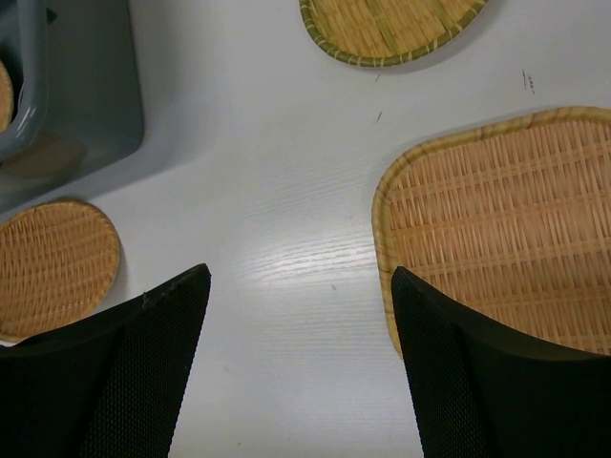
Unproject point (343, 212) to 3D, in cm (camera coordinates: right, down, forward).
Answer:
(2.6, -1.3, 34.3)

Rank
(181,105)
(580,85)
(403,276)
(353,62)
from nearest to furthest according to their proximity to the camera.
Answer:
(403,276) → (580,85) → (353,62) → (181,105)

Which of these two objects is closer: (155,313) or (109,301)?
(155,313)

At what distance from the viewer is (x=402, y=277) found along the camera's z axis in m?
0.14

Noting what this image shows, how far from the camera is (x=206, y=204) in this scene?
407 mm

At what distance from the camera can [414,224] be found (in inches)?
11.85

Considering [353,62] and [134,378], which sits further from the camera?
[353,62]

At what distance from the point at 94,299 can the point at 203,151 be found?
21.3 cm

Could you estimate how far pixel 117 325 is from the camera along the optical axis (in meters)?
0.09

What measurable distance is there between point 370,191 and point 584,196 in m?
0.16

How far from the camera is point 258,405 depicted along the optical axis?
0.37 metres

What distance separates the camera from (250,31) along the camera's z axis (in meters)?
0.40

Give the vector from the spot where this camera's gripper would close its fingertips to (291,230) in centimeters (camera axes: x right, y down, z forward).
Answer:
(-1.6, -1.5, 21.4)

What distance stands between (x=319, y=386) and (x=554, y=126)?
284mm

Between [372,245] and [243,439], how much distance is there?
0.23 m

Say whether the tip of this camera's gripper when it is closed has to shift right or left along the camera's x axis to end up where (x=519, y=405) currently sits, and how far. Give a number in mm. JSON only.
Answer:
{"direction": "right", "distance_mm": 38}

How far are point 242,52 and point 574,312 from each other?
38.5 centimetres

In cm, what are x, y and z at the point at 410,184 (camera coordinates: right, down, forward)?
(7.7, -3.4, 30.1)

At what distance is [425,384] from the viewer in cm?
10.5

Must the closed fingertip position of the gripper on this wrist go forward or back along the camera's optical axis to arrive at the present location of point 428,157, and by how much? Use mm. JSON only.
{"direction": "forward", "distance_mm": 146}

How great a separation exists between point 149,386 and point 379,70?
318 millimetres

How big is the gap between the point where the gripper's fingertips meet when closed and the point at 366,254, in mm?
189

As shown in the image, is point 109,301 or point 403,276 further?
point 109,301

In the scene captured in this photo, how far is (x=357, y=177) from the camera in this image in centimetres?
33.9

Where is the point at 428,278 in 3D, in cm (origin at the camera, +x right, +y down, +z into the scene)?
(9.0, 4.1, 29.6)

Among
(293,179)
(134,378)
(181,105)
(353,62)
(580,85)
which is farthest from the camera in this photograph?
(181,105)

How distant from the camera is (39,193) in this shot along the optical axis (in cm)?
51.2
